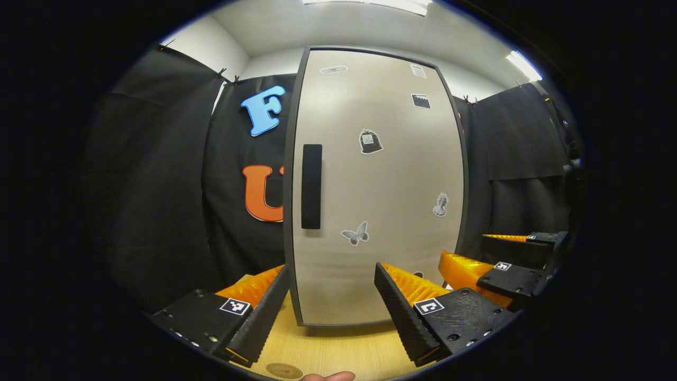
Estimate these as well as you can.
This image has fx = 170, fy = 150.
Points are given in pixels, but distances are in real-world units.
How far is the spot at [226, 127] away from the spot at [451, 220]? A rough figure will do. approx. 1087 mm
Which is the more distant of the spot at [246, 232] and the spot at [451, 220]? the spot at [246, 232]
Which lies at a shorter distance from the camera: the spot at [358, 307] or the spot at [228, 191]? the spot at [358, 307]
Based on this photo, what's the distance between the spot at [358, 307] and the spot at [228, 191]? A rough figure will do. approx. 783 mm
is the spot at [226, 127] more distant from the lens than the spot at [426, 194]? yes
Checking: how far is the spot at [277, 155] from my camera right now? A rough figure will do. approx. 763 mm
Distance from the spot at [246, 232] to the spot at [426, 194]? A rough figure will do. approx. 774 mm
